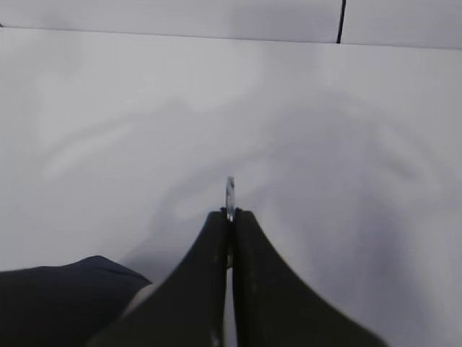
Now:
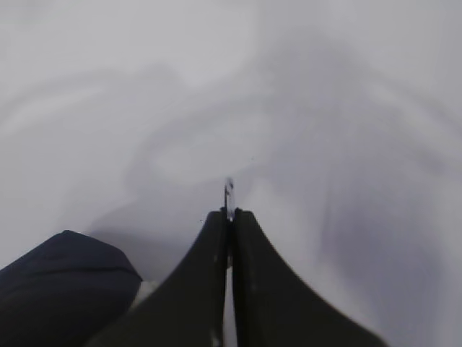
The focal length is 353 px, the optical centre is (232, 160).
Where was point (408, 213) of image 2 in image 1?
[386, 256]
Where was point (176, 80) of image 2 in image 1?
[192, 136]
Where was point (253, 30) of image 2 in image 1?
[258, 97]
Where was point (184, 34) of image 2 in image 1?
[200, 98]
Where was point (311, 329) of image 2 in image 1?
on the gripper
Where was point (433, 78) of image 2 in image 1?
[406, 142]
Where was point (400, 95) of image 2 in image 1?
[379, 155]
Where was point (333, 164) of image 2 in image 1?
[323, 212]
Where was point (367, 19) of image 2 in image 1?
[352, 92]
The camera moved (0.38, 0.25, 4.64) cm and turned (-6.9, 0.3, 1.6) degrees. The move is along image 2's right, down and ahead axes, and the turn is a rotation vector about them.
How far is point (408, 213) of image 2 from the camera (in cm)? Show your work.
Match in image 1: (386, 256)
Lens distortion: small
Corrected for the turn = (386, 256) rotated by (6.9, -0.3, -1.6) degrees = (382, 207)
Parallax in x = 382 - 408 = -26 px
Pixels from centre = 382 - 232 = 150 px
Depth = (focal length · move right - pixels from centre · move ahead) / parallax = (353 · 0.38 - 150 · 4.64) / (-26) = (134.14 - 696) / (-26) = -561.86 / (-26) = 21.6 cm
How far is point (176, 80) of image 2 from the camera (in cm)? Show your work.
Match in image 1: (192, 136)
Lens distortion: small
Corrected for the turn = (192, 136) rotated by (6.9, -0.3, -1.6) degrees = (188, 94)
Parallax in y = 94 - 80 = 14 px
Pixels from centre = 94 - 160 = -66 px
Depth = (focal length · move down - pixels from centre · move ahead) / parallax = (353 · 0.25 - (-66) · 4.64) / 14 = (88.25 - (-306.24)) / 14 = 394.49 / 14 = 28.2 cm
